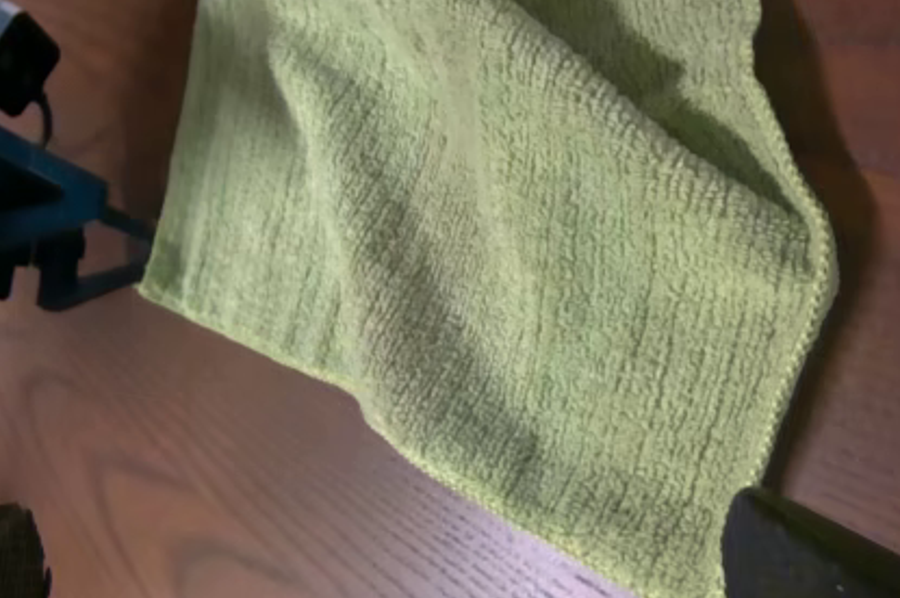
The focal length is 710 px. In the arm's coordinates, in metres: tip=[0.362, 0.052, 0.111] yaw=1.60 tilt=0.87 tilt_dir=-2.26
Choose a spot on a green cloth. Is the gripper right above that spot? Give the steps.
Green cloth: pixel (495, 219)
Going straight down, the gripper lands at: (679, 459)
Error right in the picture ≈ -0.051 m
Error up in the picture ≈ 0.071 m
Picture right, in the arm's axes = (cos(yaw), sin(yaw)) = (cos(1.60), sin(1.60)) = (-0.029, 1.000)
Picture up, in the arm's axes = (-sin(yaw), cos(yaw)) = (-1.000, -0.029)
Move = error right × picture right + error up × picture up = -0.051 × (-0.029, 1.000) + 0.071 × (-1.000, -0.029) = (-0.070, -0.053) m
Goal = tip + move = (0.362, 0.052) + (-0.070, -0.053) = (0.292, -0.001) m
Length of the move = √((-0.070)² + (-0.053)²) = 0.088 m
Lined up (within 0.02 m)? 0.088 ≥ 0.02, so no
